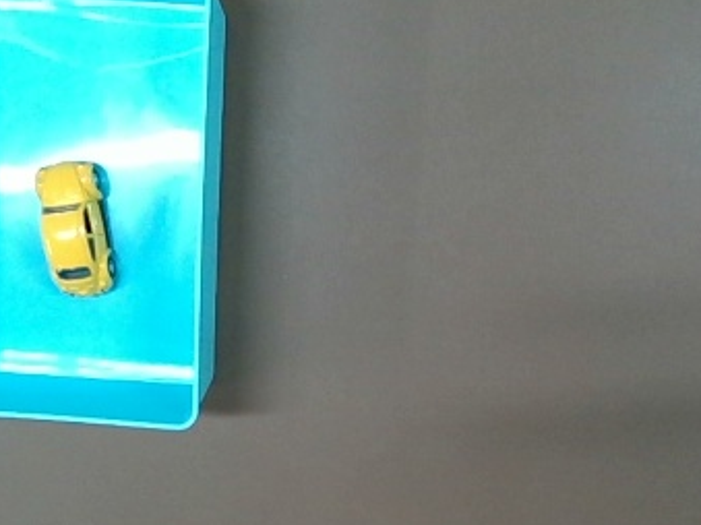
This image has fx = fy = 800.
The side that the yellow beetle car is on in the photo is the left.
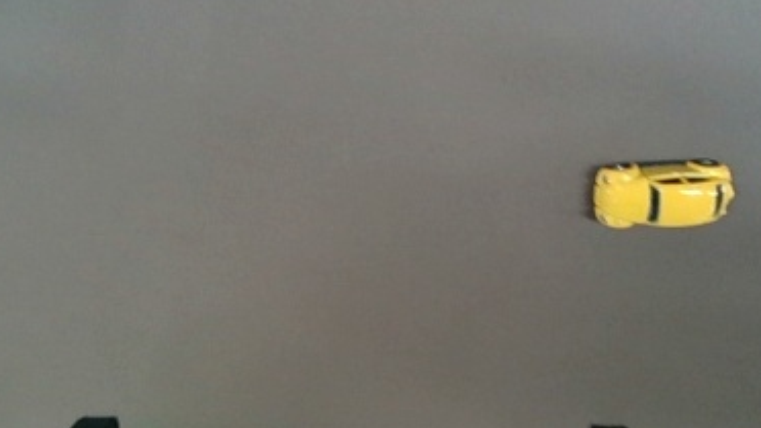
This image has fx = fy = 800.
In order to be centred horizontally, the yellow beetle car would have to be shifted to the left.
